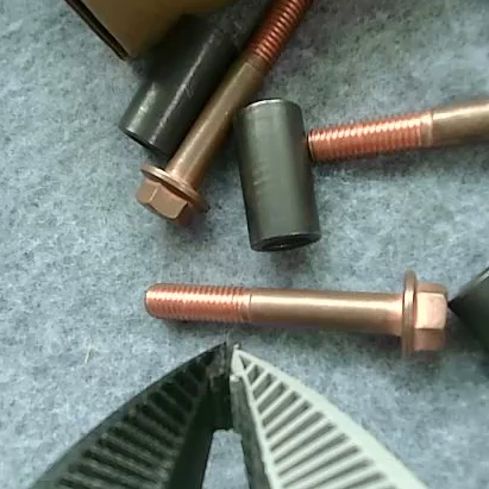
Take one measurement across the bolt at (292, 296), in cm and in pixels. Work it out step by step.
True span: about 6.2 cm
Edges: (199, 284), (447, 317)
Apparent span = sqrt((447 - 199)^2 + (317 - 284)^2) = 250 px
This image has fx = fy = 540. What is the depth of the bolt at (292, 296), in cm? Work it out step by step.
Distance = focal length * true span / apparent span = 540 * 6.2 / 250 = 13.4 cm
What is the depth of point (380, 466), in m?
0.087
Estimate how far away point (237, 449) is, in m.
0.141
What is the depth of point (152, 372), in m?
0.149
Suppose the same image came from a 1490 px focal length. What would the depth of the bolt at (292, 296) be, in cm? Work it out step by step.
Distance = focal length * true span / apparent span = 1490 * 6.2 / 250 = 37.0 cm
